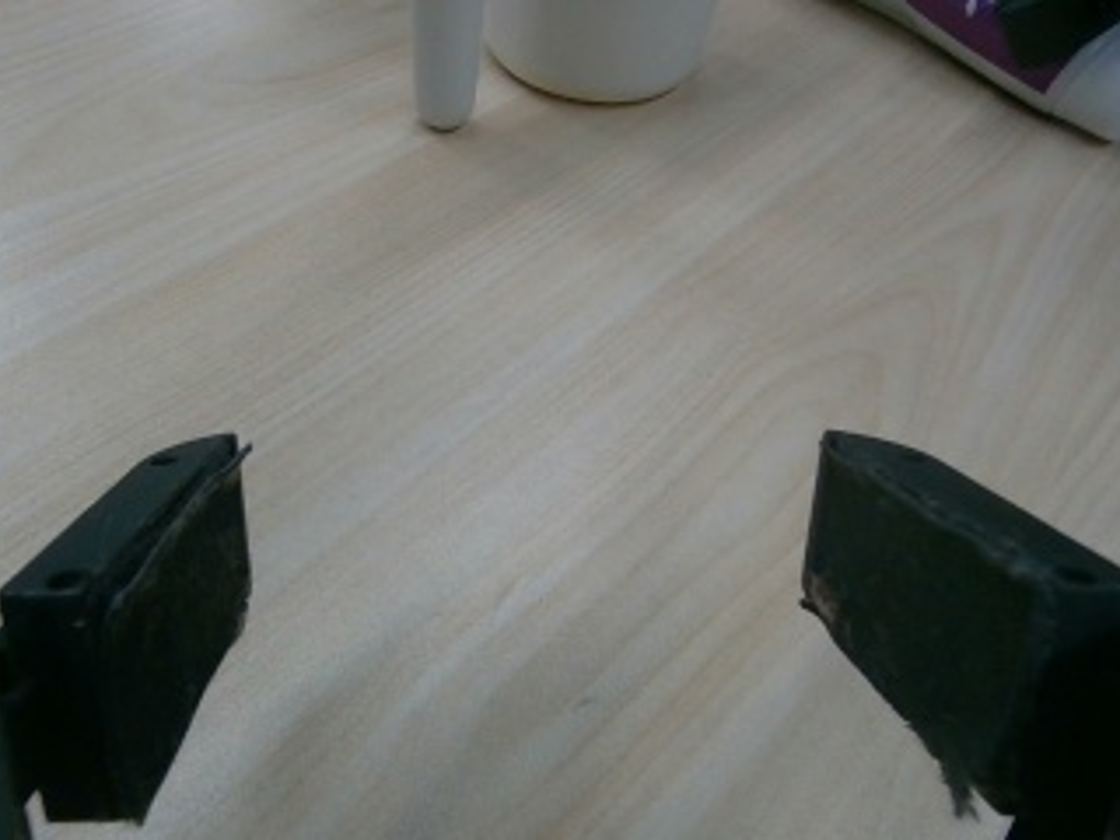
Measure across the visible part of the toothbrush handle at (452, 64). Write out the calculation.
True size: about 1.7 cm
Opposite edges: (414, 64), (477, 64)
Size in pixels = 477 - 414 = 63 px
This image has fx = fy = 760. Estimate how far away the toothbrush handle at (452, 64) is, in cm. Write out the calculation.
Depth = focal length * true size / size in pixels = 760 * 1.7 / 63 = 20.5 cm
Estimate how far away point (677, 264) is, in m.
0.193
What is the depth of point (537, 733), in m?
0.122
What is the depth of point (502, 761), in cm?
11.9
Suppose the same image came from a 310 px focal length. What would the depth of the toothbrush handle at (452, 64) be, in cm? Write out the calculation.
Depth = focal length * true size / size in pixels = 310 * 1.7 / 63 = 8.4 cm
